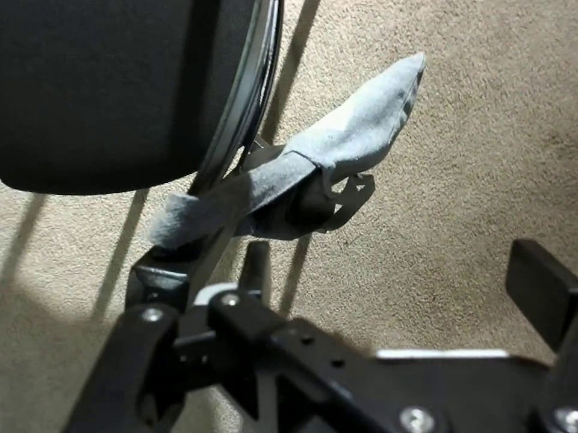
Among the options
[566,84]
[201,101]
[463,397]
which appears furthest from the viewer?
[566,84]

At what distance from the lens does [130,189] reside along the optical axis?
0.701 m

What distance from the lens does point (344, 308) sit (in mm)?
1206

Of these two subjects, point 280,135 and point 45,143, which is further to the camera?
point 280,135

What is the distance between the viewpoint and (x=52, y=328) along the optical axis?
132.8 cm

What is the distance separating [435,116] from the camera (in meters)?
1.035

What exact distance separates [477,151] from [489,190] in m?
0.100

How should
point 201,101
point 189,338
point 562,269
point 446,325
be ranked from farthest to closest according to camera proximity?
1. point 446,325
2. point 201,101
3. point 562,269
4. point 189,338

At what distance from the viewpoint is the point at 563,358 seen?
0.282ft

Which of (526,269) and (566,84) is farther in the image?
(566,84)

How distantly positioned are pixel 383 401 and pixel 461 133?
3.483 feet

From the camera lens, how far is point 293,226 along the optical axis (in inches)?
23.84

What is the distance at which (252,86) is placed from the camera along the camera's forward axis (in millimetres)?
277

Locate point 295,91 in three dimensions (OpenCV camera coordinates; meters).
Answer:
(0.018, -0.310, 1.090)

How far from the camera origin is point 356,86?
3.466 feet

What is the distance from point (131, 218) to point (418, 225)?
74.7cm

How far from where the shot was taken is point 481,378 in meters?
0.089

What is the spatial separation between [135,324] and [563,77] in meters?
1.125

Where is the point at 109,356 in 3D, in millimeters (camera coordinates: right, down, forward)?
(-38, 30, 95)

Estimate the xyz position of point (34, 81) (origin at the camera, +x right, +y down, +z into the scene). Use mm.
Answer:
(-341, -182, 611)

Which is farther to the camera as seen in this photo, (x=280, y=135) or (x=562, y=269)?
(x=280, y=135)

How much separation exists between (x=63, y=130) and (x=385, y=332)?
915mm

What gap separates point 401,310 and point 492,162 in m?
0.443
